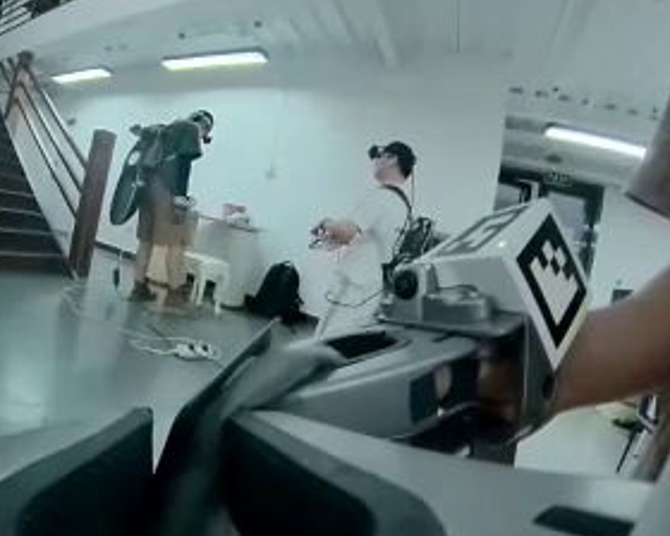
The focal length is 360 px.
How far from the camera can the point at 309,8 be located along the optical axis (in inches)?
102.46

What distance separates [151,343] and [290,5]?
8.386ft

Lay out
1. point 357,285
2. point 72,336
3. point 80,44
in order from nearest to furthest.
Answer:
point 72,336 → point 357,285 → point 80,44

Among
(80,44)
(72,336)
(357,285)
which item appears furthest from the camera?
(80,44)

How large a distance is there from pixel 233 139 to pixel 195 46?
1.194 metres

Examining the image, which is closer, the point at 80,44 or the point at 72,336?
the point at 72,336

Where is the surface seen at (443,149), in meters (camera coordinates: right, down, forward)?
(0.934, -0.948, 3.077)

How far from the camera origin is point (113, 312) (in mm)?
1973

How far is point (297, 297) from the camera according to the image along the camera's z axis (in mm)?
3212

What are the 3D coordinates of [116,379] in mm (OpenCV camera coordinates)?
(-854, 486, 1259)

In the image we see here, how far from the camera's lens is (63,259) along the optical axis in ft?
7.846

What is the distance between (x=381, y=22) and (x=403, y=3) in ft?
0.954

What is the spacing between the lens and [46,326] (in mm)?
1413

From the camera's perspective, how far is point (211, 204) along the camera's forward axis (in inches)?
138.96

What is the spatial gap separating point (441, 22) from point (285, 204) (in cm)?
201.3

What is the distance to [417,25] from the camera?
272.4cm

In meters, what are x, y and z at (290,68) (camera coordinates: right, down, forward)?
(-0.325, -1.985, 3.351)

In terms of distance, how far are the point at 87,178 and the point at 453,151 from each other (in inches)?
118.53

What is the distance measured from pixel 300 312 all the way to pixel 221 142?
1.923m

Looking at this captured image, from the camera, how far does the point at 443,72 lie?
304.5 cm

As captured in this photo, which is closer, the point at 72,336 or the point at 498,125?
the point at 72,336

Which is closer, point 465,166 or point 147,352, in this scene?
point 147,352

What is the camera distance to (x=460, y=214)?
3066mm
